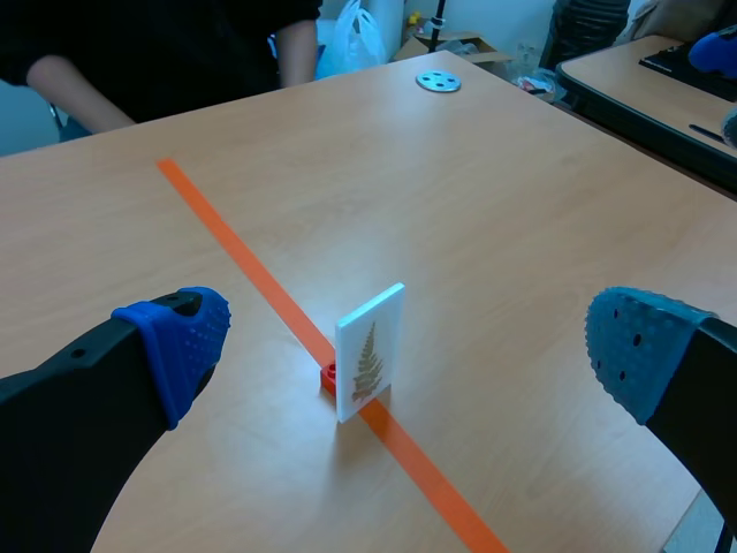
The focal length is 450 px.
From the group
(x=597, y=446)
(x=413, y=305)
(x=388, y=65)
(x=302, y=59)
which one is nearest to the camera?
(x=597, y=446)

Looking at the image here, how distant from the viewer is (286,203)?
51.0 centimetres

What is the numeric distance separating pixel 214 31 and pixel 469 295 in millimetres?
664

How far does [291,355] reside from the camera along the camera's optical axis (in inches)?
14.90

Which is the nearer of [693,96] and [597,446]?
[597,446]

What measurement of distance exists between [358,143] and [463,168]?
0.473 feet

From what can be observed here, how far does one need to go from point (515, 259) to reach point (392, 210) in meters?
0.148

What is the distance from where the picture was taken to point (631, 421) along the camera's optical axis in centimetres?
36.8

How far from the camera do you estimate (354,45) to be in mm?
1953

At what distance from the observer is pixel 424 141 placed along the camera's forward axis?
2.077 ft

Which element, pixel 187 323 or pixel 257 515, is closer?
pixel 187 323

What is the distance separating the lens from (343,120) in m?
0.647

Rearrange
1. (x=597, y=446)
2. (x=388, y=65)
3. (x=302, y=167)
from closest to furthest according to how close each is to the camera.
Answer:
(x=597, y=446) → (x=302, y=167) → (x=388, y=65)

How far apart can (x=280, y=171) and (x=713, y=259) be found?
0.521 metres

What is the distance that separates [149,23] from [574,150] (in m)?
0.685

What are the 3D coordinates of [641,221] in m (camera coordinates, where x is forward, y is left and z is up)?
(0.558, -0.335, 0.080)

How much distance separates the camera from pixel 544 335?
0.420m

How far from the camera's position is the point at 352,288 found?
1.428 ft

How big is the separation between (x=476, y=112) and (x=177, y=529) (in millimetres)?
665

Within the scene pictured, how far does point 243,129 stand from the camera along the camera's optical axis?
1.977ft

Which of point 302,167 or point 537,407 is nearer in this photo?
point 537,407

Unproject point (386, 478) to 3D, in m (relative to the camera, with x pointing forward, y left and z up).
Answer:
(0.318, -0.010, -0.136)

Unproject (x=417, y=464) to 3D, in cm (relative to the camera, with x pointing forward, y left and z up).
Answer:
(32.7, -3.3, -13.0)
